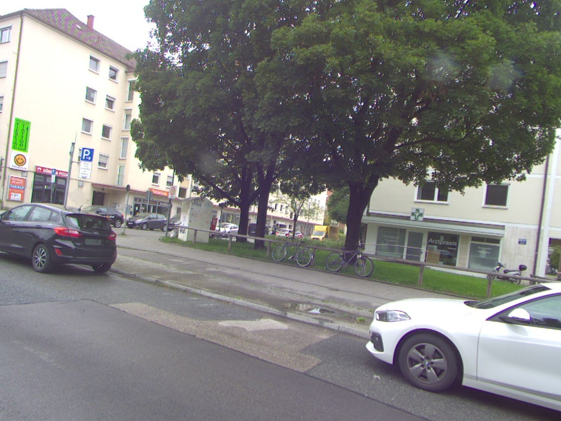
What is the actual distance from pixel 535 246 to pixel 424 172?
10.0 meters

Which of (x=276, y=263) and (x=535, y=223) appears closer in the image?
(x=276, y=263)

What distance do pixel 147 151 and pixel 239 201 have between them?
763 cm

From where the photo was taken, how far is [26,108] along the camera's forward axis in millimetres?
31083

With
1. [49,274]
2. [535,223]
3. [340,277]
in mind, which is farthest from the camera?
[535,223]

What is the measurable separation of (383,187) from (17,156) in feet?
92.1

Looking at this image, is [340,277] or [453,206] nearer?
[340,277]

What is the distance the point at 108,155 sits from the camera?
38.1 meters

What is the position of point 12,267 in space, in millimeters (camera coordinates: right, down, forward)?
(-5906, 1216, 8480)

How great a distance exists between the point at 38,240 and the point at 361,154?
10.1 m

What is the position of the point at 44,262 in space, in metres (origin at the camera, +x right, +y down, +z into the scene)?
(-5.12, 1.08, 8.39)

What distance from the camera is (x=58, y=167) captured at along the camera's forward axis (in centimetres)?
3371

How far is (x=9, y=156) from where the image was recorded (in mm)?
30179

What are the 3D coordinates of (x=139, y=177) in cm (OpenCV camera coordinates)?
(-1412, -317, 3935)

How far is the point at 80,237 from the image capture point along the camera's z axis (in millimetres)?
8560

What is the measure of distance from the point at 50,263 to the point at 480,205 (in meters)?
24.6

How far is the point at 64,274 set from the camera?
28.0 feet

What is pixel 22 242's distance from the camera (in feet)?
28.9

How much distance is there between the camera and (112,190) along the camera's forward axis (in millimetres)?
38758

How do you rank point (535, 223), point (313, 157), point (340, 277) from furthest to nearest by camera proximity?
point (535, 223), point (313, 157), point (340, 277)

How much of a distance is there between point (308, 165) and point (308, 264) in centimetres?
353

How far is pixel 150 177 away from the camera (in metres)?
40.7

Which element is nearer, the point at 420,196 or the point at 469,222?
the point at 469,222
